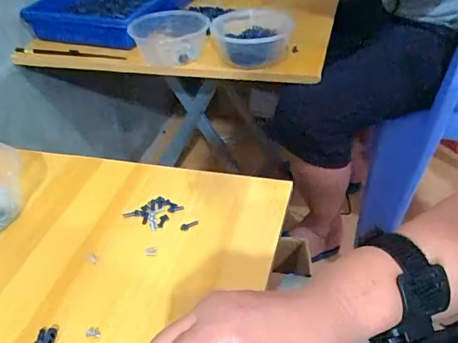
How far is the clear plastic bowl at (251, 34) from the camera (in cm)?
75.8
